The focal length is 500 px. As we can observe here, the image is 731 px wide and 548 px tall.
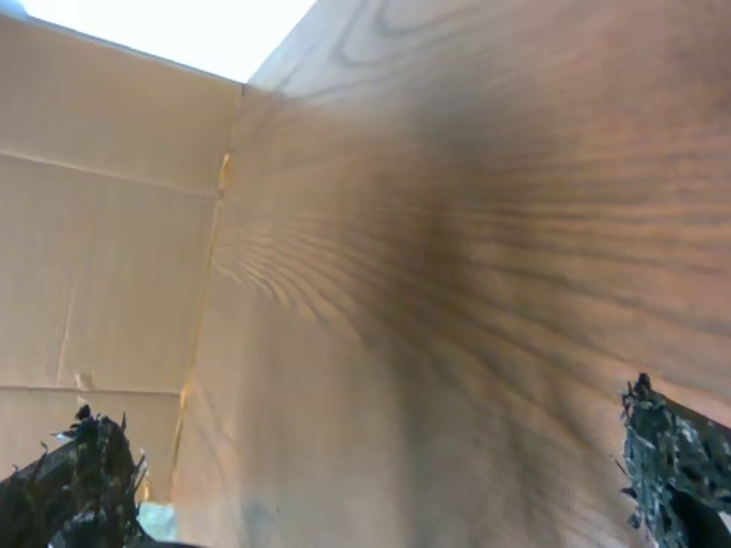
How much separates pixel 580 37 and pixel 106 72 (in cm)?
85.9

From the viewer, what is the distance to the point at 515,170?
22.7cm

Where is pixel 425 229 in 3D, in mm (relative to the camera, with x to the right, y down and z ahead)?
(35, -26, 288)

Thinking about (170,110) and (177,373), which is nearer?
(170,110)

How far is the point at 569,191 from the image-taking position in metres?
0.196

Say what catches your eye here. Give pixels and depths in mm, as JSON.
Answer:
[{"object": "table", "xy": [493, 180], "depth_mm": 239}]

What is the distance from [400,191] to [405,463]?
16.4cm

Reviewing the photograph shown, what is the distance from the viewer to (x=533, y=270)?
0.207 meters

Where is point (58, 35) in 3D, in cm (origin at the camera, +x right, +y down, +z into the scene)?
(-50.3, -39.1, 80.2)

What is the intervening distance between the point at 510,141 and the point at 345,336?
0.611 ft

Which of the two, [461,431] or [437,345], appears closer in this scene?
[461,431]

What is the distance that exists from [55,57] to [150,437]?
27.00 inches

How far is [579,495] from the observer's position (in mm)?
173

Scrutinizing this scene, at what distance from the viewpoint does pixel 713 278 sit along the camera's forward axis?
0.472ft

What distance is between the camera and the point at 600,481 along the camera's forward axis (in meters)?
0.166

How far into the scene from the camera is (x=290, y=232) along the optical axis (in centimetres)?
51.4

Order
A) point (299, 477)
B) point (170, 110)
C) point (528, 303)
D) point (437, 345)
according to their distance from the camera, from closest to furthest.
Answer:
1. point (528, 303)
2. point (437, 345)
3. point (299, 477)
4. point (170, 110)

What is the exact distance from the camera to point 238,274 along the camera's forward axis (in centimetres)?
70.9
